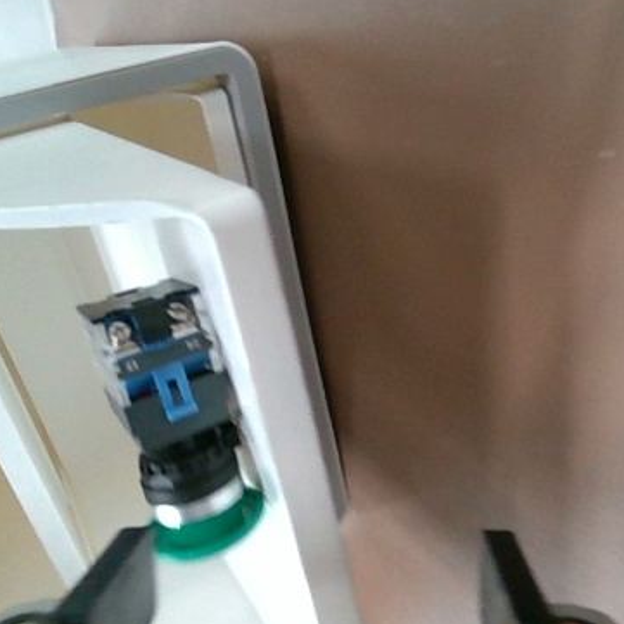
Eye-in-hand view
Q: Shift needed to aim at the button at (177, 412), excluding any forward motion? (in meters) Digits only. Use signs: + is right and up.
A: (-0.040, 0.036)
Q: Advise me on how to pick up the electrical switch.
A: Grip it gently by its solid body, keeping clear of the exposed screw terminals and the surrounding frame.
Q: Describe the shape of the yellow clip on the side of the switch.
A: The clip is blue, not yellow.
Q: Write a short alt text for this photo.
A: A push-button switch with a green rim sits inside a white frame on a brown surface, with gripper fingers at the bottom edge.
Q: Compute the distance along the gripper's forward axis from the finger tips to the button at (177, 412). (in meters) Digits only.
A: 0.024
